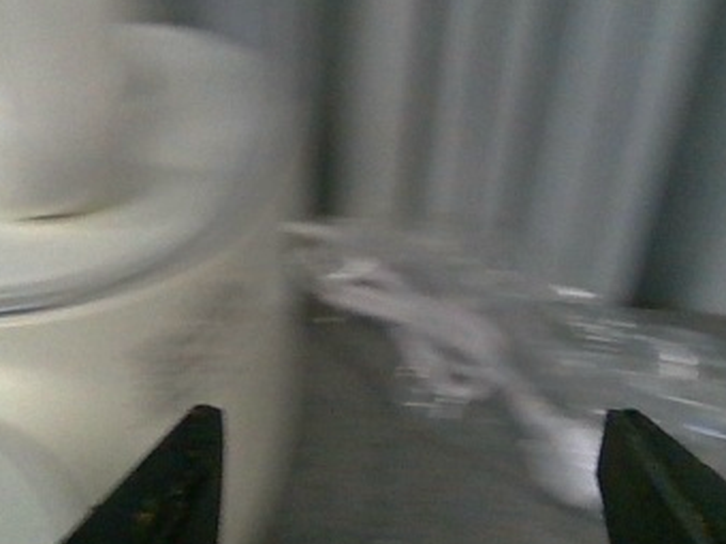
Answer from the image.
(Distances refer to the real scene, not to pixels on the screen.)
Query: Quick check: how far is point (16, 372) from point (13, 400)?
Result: 0.006 m
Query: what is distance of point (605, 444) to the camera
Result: 0.103 m
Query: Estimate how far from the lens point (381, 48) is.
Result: 0.410 m
